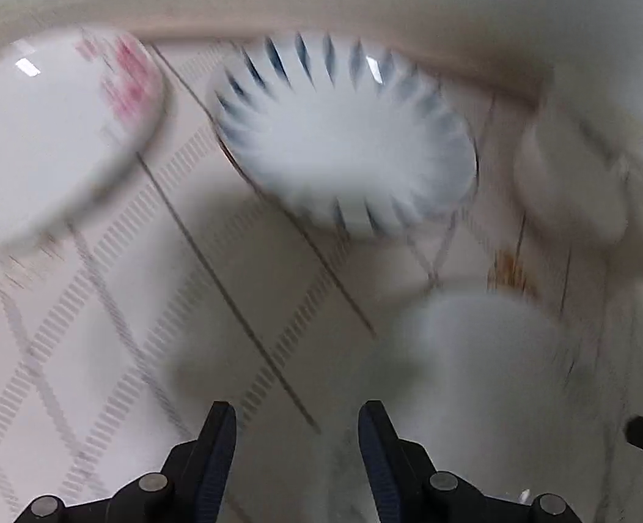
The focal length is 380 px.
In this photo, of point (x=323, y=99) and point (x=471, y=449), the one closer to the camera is point (x=471, y=449).
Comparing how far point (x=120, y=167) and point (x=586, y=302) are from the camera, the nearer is point (x=120, y=167).
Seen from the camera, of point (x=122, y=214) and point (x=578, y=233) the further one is point (x=578, y=233).
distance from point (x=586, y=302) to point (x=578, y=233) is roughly 0.07 m
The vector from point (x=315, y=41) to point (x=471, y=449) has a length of 0.33 m.
